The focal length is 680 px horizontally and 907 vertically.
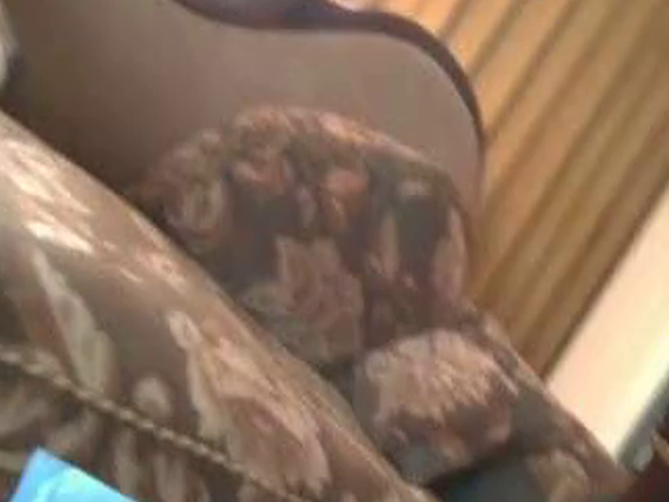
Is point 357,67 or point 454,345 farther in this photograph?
point 357,67

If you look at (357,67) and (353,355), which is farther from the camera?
(357,67)

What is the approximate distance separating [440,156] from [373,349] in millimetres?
549

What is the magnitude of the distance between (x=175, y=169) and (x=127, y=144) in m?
0.137

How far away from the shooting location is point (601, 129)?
9.731 feet

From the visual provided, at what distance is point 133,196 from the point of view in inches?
53.24

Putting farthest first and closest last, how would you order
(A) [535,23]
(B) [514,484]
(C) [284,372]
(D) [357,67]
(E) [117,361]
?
(A) [535,23]
(D) [357,67]
(B) [514,484]
(C) [284,372]
(E) [117,361]

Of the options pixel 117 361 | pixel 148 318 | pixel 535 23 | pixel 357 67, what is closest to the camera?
pixel 117 361

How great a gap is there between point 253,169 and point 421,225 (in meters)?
0.468

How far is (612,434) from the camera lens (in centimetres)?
259.8

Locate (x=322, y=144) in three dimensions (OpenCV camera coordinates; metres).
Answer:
(-0.020, -0.174, 1.523)

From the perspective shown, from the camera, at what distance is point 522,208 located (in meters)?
2.984

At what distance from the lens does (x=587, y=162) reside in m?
3.000

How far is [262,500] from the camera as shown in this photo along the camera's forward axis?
85.8 cm

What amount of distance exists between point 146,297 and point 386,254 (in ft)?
2.659

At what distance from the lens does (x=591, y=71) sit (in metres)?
2.859

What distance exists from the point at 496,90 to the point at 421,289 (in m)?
1.257

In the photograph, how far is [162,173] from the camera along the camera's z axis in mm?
1380

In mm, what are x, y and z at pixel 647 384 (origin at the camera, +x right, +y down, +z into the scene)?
(1276, 402, 2586)

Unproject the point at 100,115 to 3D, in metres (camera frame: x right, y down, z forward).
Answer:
(-0.451, -0.196, 1.429)

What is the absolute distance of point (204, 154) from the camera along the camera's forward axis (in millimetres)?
1394

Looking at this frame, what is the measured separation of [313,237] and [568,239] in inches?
78.95

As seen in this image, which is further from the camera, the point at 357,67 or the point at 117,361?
the point at 357,67
